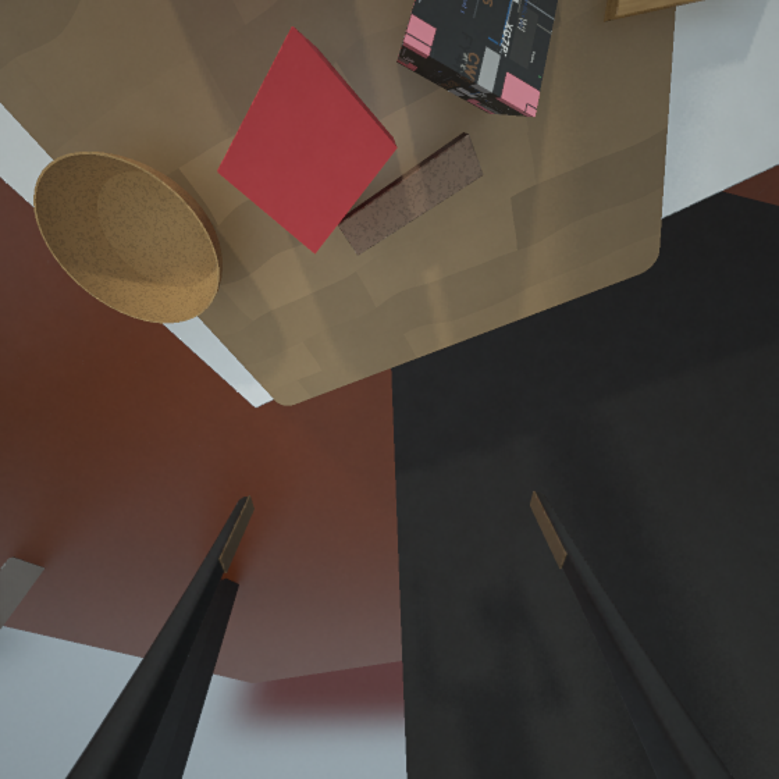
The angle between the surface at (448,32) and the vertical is 42°.
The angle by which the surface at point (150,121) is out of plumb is 90°.
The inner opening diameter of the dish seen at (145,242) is 0.10 meters.
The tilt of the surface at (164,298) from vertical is 25°.
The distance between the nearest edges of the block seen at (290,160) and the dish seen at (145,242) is 0.04 meters.
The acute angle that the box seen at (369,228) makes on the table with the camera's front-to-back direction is 60°.
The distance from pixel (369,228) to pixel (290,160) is 0.07 meters.
